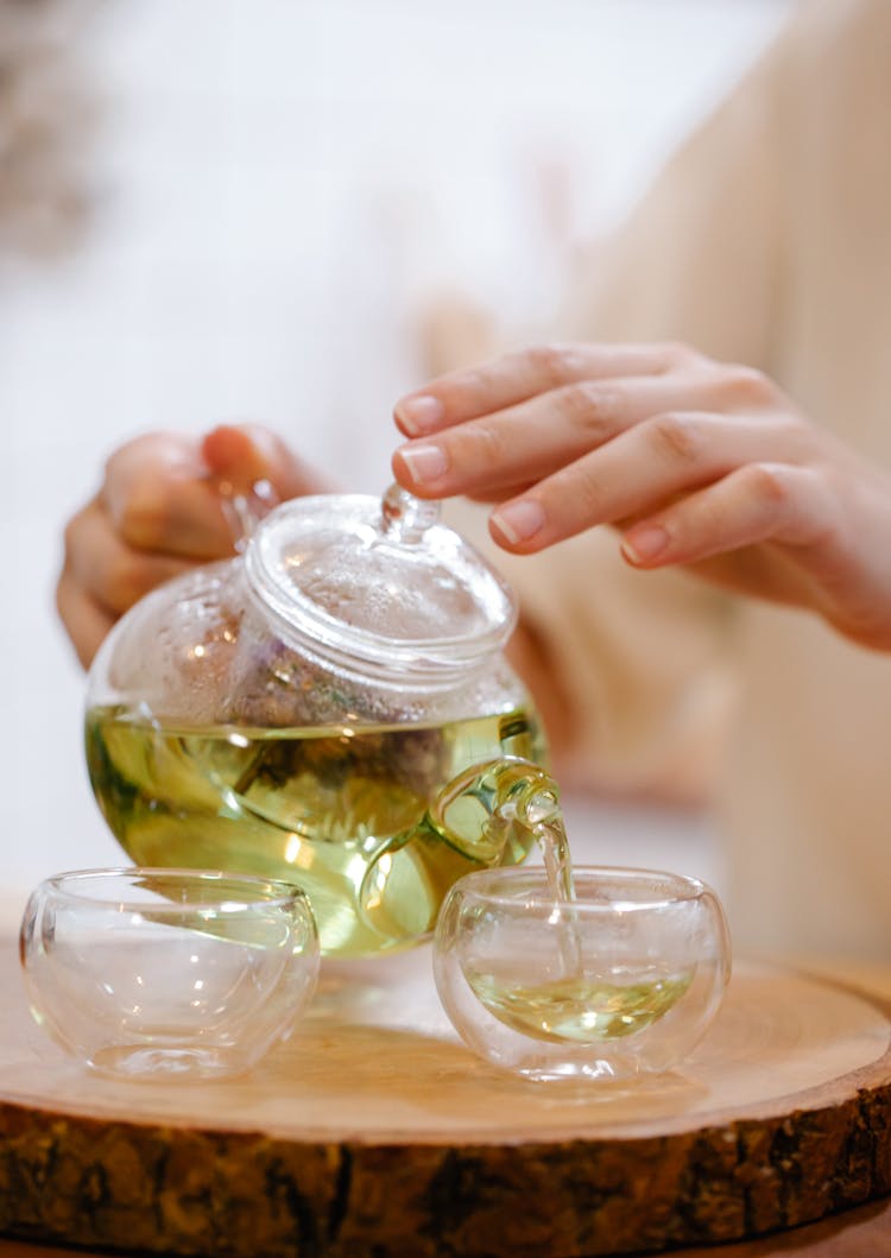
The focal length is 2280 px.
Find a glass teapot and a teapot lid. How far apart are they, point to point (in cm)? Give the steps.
Glass teapot: at (320, 716), depth: about 58.9 cm
Teapot lid: at (379, 581), depth: about 59.8 cm
Gap in the image plane: about 3.8 cm
Depth gap = 59.8 - 58.9 = 0.9 cm
Straight-line distance = sqrt(gap in the image plane^2 + depth gap^2) = sqrt(3.8^2 + 0.9^2) = 3.9 cm
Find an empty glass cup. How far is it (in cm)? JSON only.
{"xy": [166, 968], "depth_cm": 54.5}
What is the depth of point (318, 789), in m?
0.590
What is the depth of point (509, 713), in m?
0.624
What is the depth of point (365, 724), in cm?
58.9
